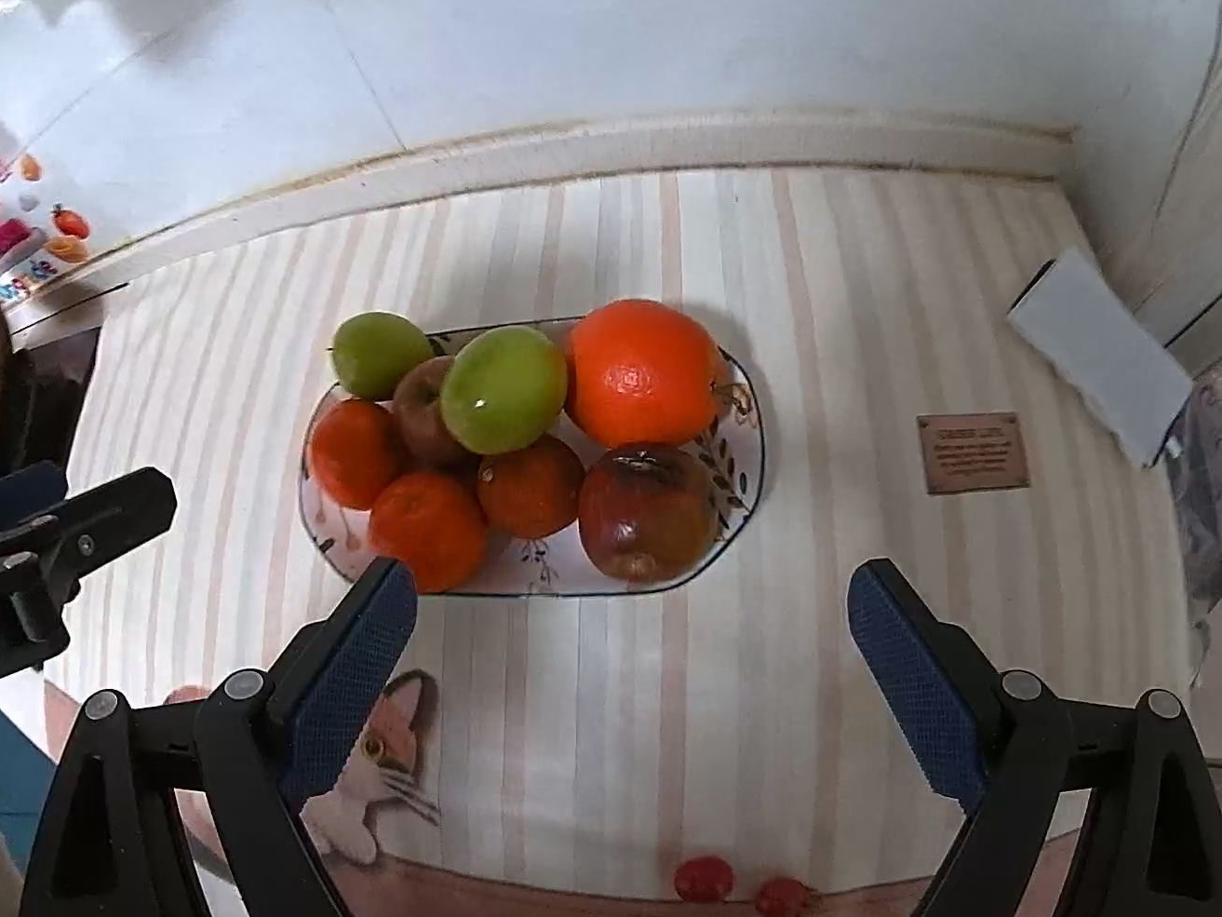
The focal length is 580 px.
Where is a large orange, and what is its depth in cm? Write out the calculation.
Position in the image: (641, 363)
Endpoints: (644, 299), (646, 442)
Size in the image = sqrt((646 - 644)^2 + (442 - 299)^2) = 143 px
True size: about 6.9 cm
Depth = focal length * true size / size in the image = 580 * 6.9 / 143 = 28.0 cm
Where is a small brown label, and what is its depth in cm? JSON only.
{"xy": [967, 451], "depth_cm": 30.5}
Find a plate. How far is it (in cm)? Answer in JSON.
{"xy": [553, 564], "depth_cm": 29.7}
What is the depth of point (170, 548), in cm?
34.2
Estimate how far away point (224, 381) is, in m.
0.396
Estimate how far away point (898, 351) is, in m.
0.336
